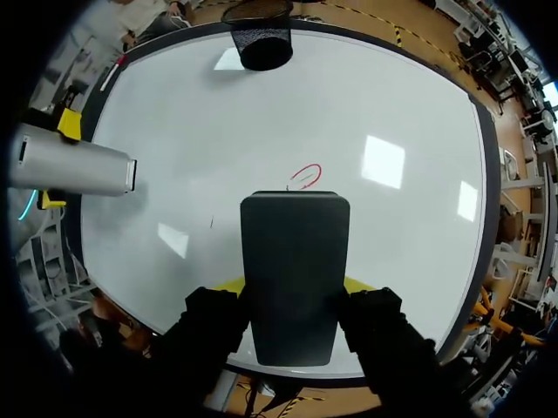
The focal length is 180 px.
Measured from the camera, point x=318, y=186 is 8.2 in away.
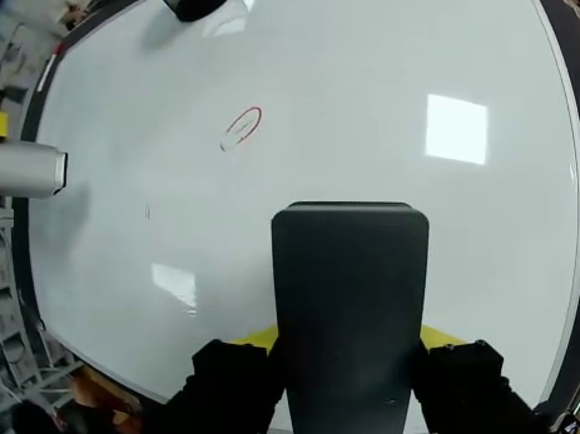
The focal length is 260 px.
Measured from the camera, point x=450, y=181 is 7.0 in away.
